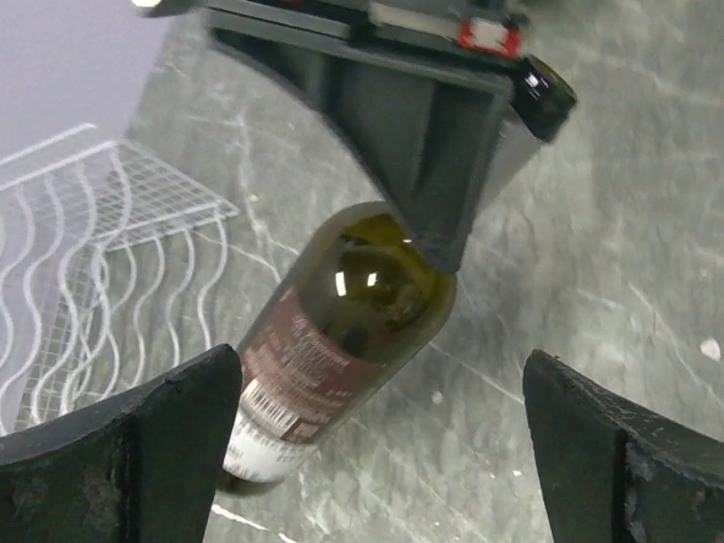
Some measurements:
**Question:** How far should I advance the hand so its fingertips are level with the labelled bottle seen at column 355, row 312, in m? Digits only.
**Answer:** 0.053

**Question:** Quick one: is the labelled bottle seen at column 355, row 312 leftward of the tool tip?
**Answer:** yes

